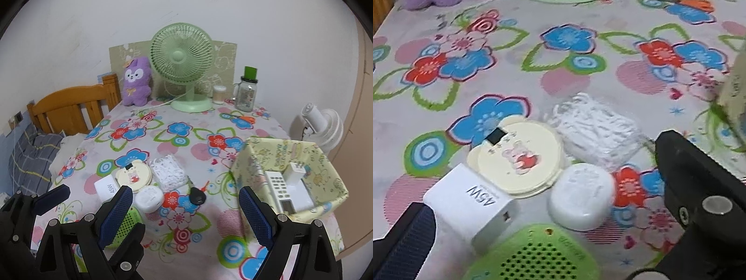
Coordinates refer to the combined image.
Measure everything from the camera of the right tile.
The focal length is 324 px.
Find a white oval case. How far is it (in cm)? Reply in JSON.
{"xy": [581, 195], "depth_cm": 22.6}
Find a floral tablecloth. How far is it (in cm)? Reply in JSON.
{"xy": [505, 63], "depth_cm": 38.9}
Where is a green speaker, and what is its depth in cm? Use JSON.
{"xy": [531, 279], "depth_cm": 19.2}
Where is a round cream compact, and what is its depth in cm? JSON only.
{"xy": [516, 158], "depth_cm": 26.5}
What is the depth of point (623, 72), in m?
0.37
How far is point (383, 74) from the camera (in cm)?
39.1
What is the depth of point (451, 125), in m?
0.31
